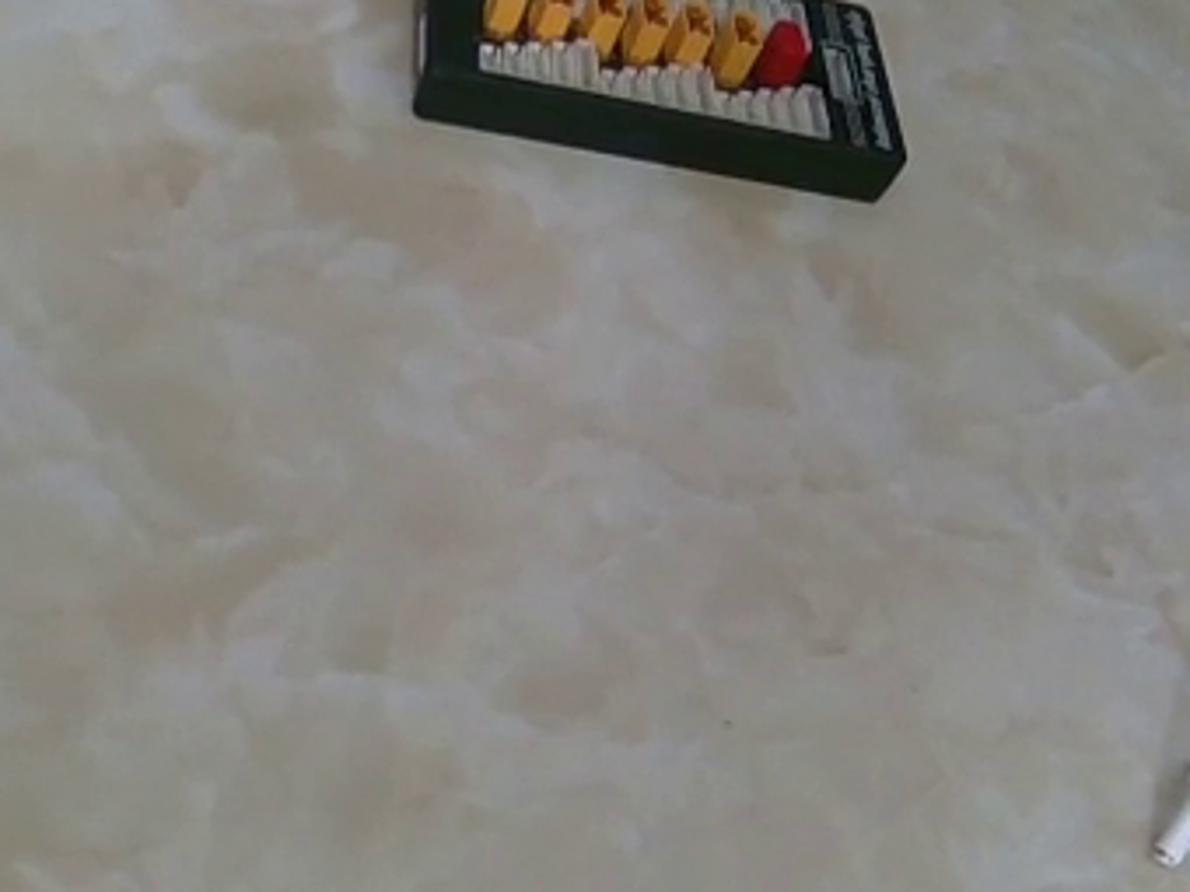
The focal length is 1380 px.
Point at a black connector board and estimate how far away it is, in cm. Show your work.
Position in the image: (561, 43)
Endpoints: (423, 13), (893, 107)
Size in the image = √((893 - 423)² + (107 - 13)²) = 479 px
True size ≈ 14.2 cm
Distance = focal length × true size / size in the image = 1380 × 14.2 / 479 = 40.9 cm
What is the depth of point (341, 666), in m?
0.286
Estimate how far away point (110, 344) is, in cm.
31.3
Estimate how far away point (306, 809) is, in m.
0.268
